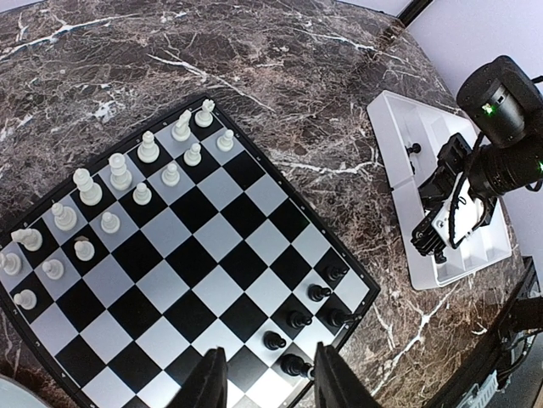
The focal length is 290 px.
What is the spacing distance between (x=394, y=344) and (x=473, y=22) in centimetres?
75.1

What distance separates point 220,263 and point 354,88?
1.091ft

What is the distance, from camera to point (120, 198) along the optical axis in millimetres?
224

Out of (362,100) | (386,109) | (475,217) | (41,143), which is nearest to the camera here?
(41,143)

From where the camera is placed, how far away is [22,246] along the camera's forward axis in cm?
18.0

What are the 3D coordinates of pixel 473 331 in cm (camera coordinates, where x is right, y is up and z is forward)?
(33.3, -20.1, 34.9)

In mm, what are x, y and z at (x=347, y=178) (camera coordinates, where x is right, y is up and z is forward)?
(100, 32, 341)

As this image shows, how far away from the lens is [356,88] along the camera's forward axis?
0.410 meters

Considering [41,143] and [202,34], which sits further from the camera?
[202,34]

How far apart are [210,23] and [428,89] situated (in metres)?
0.452

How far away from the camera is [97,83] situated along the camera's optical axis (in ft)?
0.868

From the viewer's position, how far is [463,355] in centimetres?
32.7

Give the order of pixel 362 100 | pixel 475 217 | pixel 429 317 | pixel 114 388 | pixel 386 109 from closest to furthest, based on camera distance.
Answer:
pixel 114 388
pixel 475 217
pixel 429 317
pixel 386 109
pixel 362 100

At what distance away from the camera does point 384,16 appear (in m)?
0.573

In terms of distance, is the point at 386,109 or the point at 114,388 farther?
the point at 386,109

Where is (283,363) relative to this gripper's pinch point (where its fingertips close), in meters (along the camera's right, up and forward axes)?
(0.014, -0.082, 0.134)

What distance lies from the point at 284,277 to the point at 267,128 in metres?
0.165

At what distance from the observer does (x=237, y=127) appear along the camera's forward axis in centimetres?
28.9

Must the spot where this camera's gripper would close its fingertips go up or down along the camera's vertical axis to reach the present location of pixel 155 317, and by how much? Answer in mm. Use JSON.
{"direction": "down", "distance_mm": 34}

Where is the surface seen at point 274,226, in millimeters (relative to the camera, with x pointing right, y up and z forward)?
(9, -20, 268)

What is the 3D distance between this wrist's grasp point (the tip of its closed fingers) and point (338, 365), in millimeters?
27

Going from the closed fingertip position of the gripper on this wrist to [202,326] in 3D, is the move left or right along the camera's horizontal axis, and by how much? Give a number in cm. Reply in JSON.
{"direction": "left", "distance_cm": 5.2}

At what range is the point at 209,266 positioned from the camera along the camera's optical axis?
235mm

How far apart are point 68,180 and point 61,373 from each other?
6.31 inches

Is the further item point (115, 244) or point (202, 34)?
point (202, 34)

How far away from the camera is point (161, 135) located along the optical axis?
255 millimetres

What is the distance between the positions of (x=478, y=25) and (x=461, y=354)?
2.382 ft
